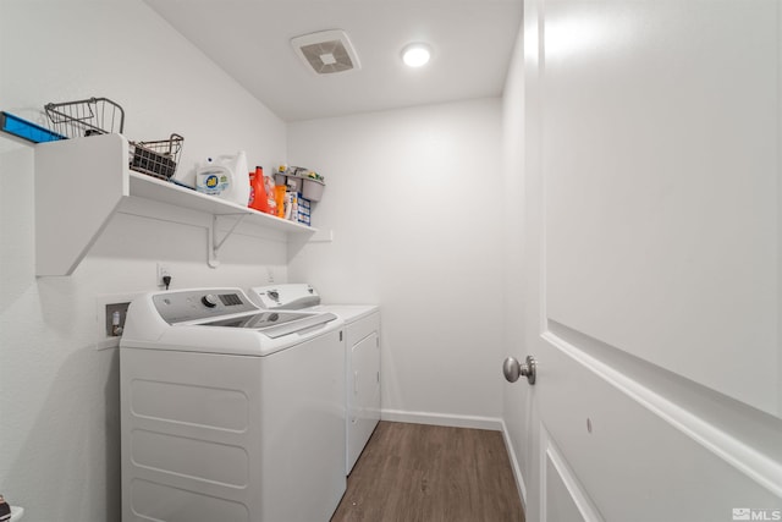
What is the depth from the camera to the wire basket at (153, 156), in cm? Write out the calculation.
Edge pixels: (129, 151), (181, 151)
Real size parallel to the image plane ≈ 22.4 cm
Apparent size = 181 - 129 = 52 px
Focal length ≈ 300 px
Depth = focal length * real size / apparent size = 300 * 22.4 / 52 = 129.2 cm
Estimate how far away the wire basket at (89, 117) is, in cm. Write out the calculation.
Edge pixels: (46, 118), (124, 112)
Real size parallel to the image plane ≈ 32.1 cm
Apparent size = sqrt((124 - 46)^2 + (118 - 112)^2) = 78 px
Depth = focal length * real size / apparent size = 300 * 32.1 / 78 = 123.5 cm
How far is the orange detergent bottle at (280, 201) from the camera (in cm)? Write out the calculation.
Edge pixels: (280, 184), (280, 217)
Real size parallel to the image plane ≈ 25.4 cm
Apparent size = 217 - 184 = 33 px
Depth = focal length * real size / apparent size = 300 * 25.4 / 33 = 230.9 cm
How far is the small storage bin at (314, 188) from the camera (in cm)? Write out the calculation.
Edge pixels: (313, 178), (313, 202)
Real size parallel to the image plane ≈ 20.2 cm
Apparent size = 202 - 178 = 24 px
Depth = focal length * real size / apparent size = 300 * 20.2 / 24 = 252.5 cm
